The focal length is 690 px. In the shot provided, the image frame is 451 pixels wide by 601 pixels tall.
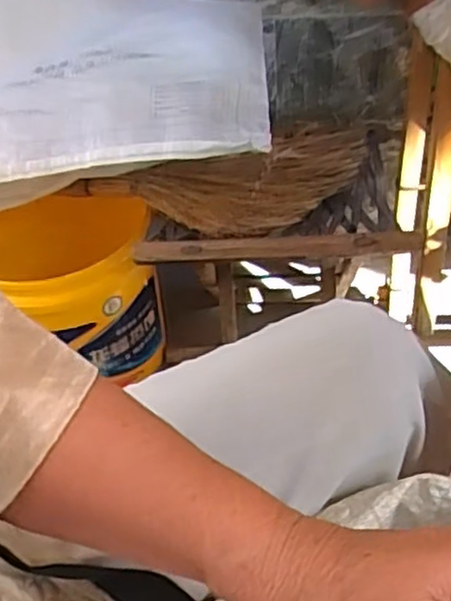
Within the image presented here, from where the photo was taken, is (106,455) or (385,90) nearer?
(106,455)

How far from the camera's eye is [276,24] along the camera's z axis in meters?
0.959

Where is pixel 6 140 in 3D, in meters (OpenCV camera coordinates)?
(-0.234, -0.172, 0.782)

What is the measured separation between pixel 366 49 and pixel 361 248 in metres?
0.366

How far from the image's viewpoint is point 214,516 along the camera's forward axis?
257 mm

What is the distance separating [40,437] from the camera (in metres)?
0.281

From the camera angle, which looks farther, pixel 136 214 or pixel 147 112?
pixel 136 214

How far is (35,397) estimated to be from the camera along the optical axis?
0.283 m

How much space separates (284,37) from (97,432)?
2.667 ft

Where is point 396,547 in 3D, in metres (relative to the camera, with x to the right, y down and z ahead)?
(0.059, 0.086, 0.233)

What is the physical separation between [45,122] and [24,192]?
8.9 cm

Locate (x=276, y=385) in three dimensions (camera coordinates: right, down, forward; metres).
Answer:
(0.035, 0.058, 0.469)

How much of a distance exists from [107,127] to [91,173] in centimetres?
9.1

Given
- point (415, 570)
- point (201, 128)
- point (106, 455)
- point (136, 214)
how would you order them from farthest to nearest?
point (136, 214)
point (201, 128)
point (106, 455)
point (415, 570)

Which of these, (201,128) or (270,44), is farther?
(270,44)

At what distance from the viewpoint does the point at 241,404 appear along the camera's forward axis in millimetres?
468

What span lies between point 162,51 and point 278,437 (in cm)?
54.7

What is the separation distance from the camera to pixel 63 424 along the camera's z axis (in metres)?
0.285

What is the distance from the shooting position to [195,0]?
892mm

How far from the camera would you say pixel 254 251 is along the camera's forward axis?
762 millimetres

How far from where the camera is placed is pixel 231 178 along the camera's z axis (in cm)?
83.6

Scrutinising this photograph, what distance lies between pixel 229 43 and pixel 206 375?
0.477m

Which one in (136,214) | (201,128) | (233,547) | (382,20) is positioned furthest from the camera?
(136,214)
